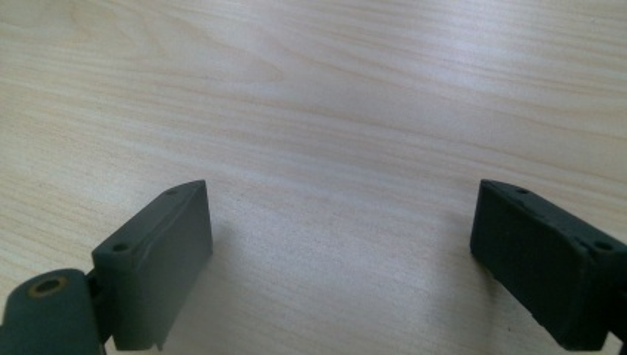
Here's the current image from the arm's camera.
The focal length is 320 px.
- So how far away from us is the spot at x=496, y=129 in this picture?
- about 0.14 meters
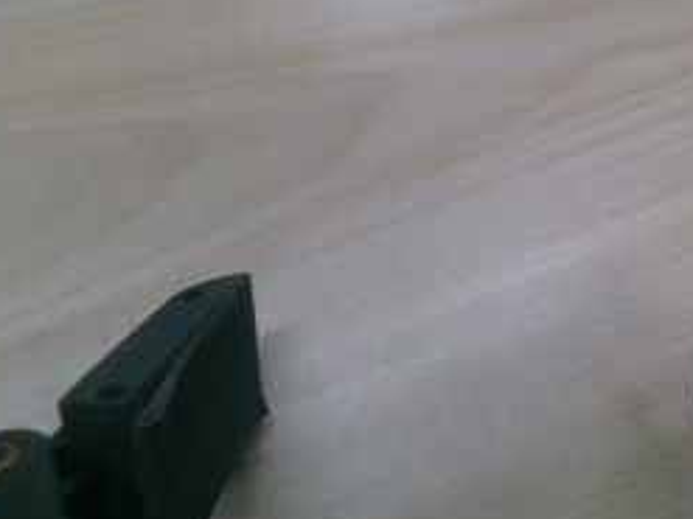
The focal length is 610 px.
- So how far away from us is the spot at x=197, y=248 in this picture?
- about 0.12 meters
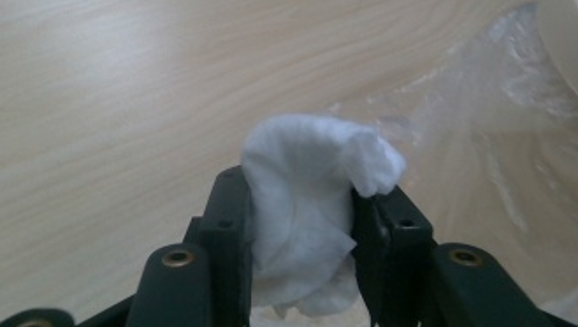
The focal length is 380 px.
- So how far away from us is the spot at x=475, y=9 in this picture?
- about 0.45 meters
